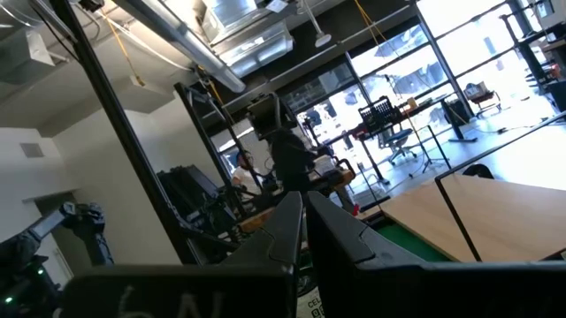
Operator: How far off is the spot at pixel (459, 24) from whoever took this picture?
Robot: The camera is 3.96 m from the spot at pixel (459, 24).
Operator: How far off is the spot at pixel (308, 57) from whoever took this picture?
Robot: The camera is 4.33 m from the spot at pixel (308, 57).
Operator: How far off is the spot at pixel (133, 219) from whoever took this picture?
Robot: The camera is 3.47 m from the spot at pixel (133, 219).
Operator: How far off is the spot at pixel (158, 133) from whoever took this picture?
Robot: The camera is 4.00 m from the spot at pixel (158, 133).
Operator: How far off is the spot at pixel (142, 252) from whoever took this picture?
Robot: The camera is 3.45 m from the spot at pixel (142, 252).
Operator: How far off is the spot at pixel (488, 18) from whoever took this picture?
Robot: The camera is 3.88 m from the spot at pixel (488, 18).
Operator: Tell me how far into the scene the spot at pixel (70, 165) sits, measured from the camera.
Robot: Its depth is about 3.54 m.
